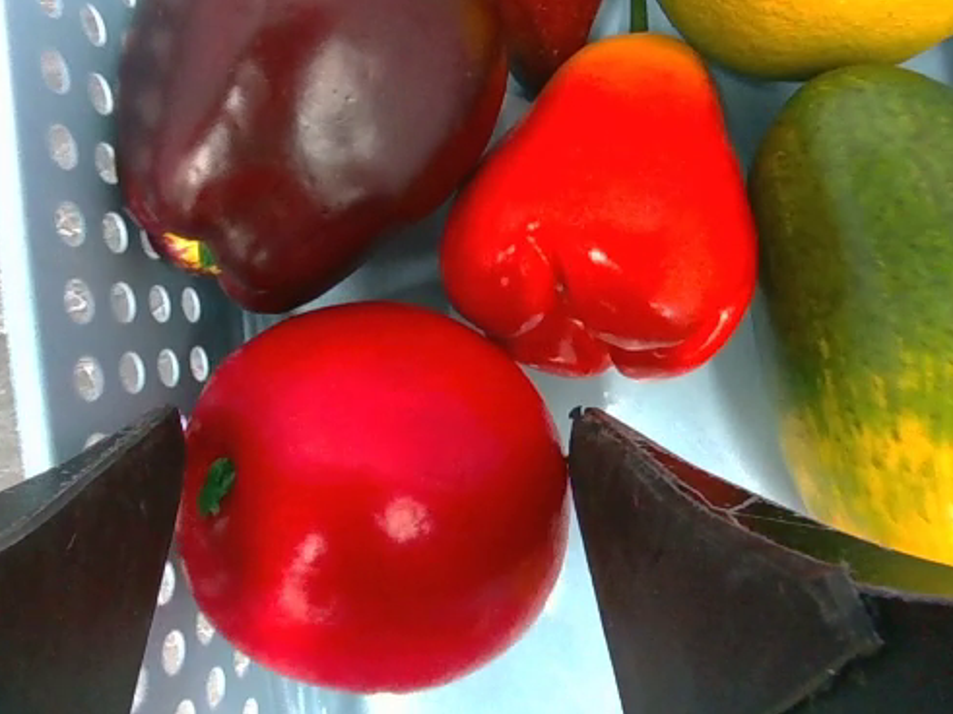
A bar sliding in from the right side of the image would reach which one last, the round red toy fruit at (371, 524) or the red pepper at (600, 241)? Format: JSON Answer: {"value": "the round red toy fruit"}
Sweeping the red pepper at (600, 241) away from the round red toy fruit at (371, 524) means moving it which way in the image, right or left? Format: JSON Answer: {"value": "right"}
